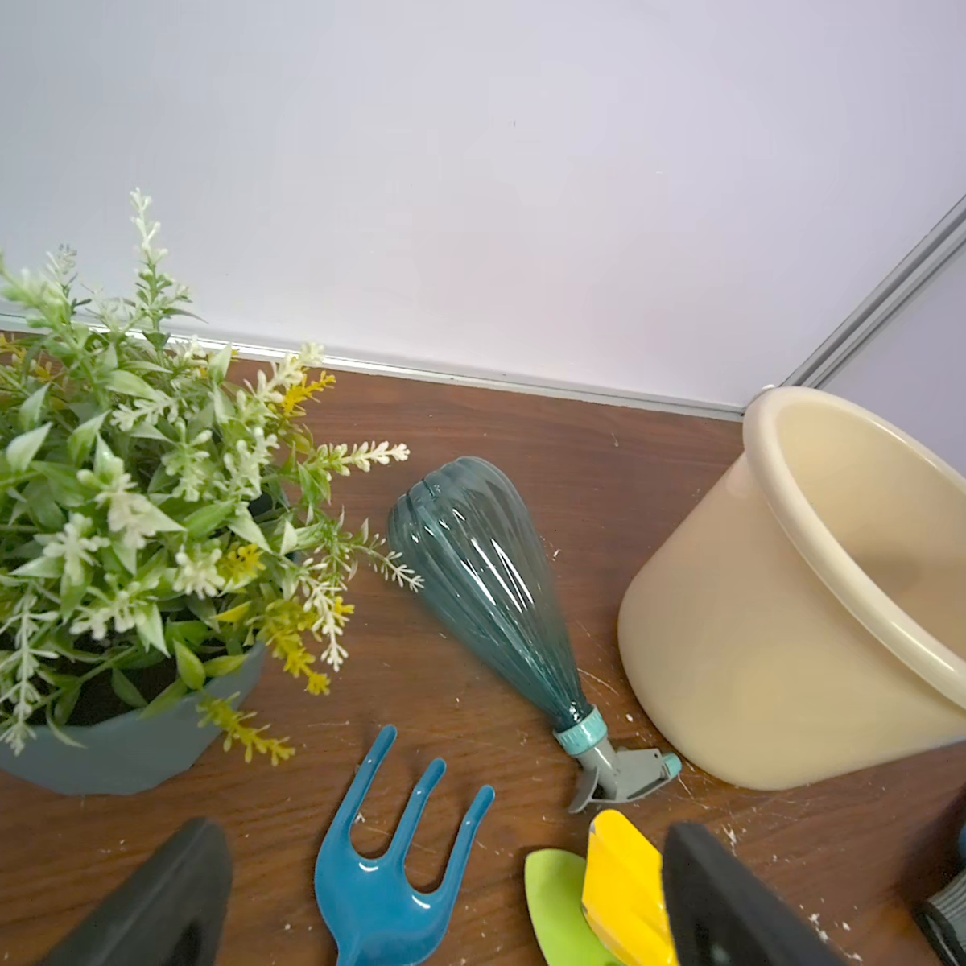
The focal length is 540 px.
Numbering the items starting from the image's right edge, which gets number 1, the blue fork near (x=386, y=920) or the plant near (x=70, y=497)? The blue fork.
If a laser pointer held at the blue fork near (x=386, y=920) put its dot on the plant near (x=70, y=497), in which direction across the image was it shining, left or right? Left.
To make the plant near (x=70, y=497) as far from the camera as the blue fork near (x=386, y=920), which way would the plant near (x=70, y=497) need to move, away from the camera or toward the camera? Away from the camera.
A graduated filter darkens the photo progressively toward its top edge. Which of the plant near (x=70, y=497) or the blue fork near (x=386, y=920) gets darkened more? The plant.
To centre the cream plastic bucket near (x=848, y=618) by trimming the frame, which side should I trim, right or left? Left.
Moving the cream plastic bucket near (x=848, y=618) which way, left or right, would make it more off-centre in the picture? Right.
